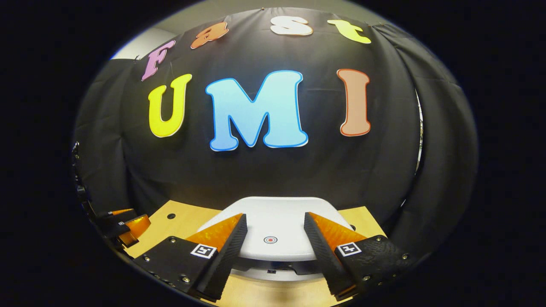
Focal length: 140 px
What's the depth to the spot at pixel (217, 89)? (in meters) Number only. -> 0.408
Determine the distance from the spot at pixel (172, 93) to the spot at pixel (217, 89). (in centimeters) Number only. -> 24.1
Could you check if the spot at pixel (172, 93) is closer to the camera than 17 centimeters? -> No.
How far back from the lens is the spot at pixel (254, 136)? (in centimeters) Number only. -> 45.1
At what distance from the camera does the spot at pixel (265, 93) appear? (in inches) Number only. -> 16.0
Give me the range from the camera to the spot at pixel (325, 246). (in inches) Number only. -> 2.9
